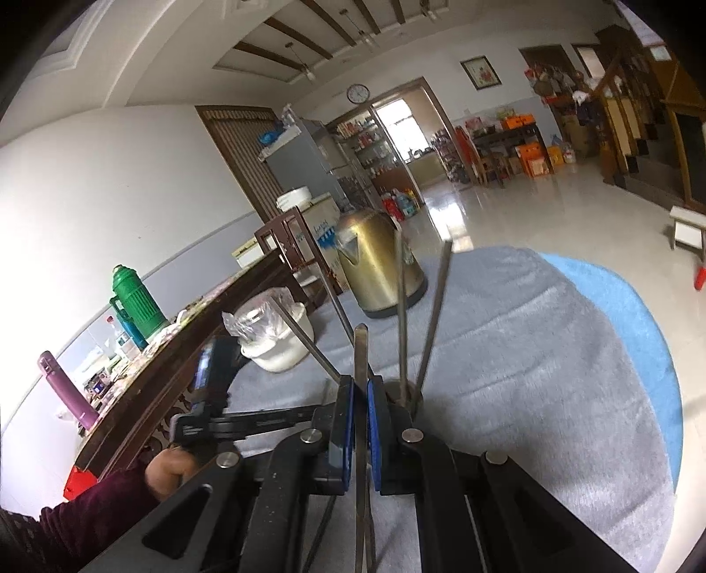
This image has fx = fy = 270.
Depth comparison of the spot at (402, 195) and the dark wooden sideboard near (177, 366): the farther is the spot at (402, 195).
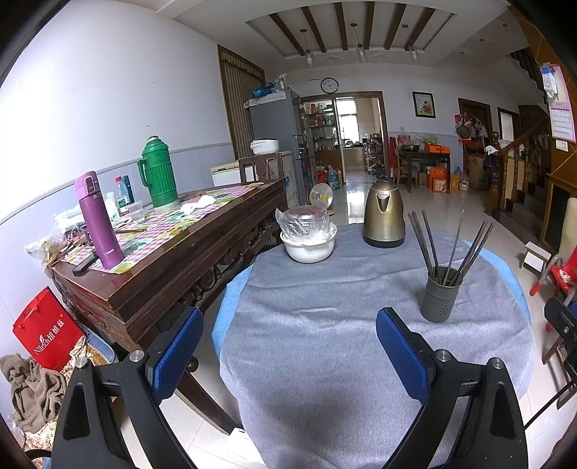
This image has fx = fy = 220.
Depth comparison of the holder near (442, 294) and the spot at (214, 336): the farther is the spot at (214, 336).
